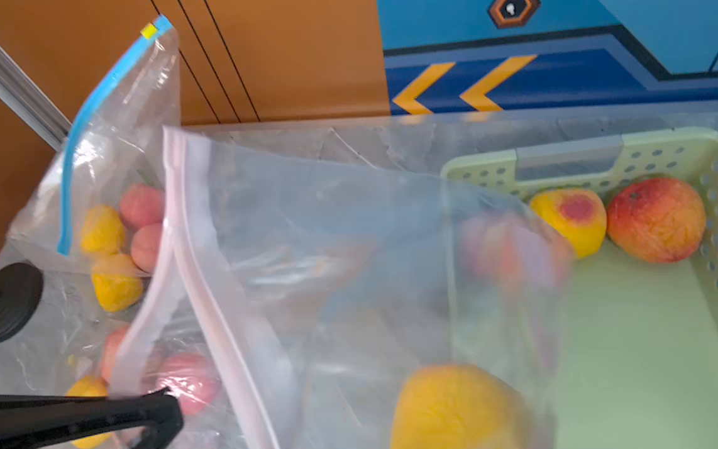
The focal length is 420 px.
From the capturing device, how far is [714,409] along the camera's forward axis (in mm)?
366

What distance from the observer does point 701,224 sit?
39.8cm

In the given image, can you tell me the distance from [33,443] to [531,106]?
588mm

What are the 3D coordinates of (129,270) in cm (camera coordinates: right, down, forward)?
(-27.8, 5.1, 46.6)

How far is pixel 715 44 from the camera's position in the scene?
0.496 meters

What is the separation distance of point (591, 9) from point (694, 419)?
353mm

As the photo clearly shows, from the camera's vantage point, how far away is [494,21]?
496mm

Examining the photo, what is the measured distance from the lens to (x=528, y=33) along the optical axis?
0.503 m

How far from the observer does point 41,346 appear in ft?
1.594

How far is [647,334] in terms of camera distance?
0.400m

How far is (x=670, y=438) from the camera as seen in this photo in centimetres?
35.8

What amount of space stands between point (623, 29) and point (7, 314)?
80.0cm

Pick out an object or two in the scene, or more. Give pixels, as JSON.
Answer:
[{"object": "clear zip-top bag", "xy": [346, 277]}, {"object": "yellow-orange peach", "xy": [461, 437]}]

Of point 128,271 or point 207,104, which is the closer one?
point 128,271

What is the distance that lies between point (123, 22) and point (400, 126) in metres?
0.393

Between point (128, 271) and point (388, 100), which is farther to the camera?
point (388, 100)

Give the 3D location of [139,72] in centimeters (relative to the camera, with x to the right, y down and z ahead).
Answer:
(-22.2, -14.3, 40.3)

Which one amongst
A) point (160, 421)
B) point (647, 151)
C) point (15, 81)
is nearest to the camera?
point (160, 421)
